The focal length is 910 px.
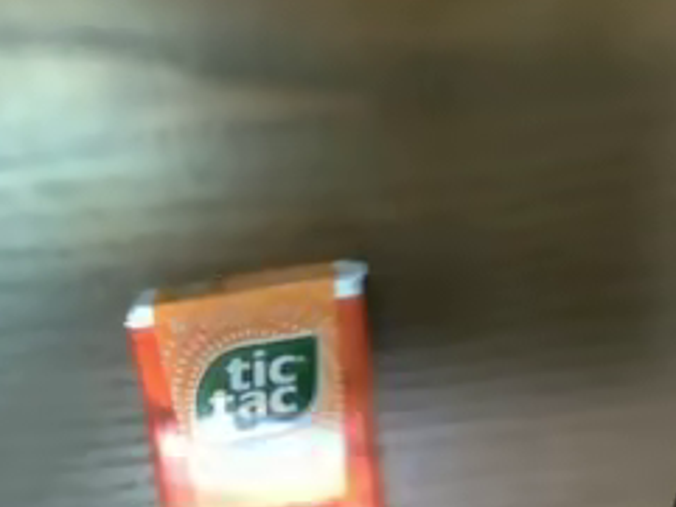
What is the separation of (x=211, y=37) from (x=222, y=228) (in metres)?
0.036

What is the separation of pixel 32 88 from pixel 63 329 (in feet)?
0.150

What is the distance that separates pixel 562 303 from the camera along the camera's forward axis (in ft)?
0.629

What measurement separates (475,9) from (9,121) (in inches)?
3.60

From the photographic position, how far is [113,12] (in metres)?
0.165

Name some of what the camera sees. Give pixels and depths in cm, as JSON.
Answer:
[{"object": "orange box", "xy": [259, 457], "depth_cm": 16.2}]

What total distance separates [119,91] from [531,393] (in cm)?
10.6

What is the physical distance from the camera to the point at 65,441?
17.9 centimetres

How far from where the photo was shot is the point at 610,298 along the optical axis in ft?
0.634

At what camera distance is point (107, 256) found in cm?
17.0

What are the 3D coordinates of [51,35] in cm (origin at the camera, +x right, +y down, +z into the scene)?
(-5.3, -4.1, 16.5)

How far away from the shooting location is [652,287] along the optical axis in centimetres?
19.4

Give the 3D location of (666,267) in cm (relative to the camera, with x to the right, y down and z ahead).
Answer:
(6.8, 0.3, 19.4)

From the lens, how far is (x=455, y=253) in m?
0.187

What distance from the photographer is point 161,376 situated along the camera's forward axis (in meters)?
0.159
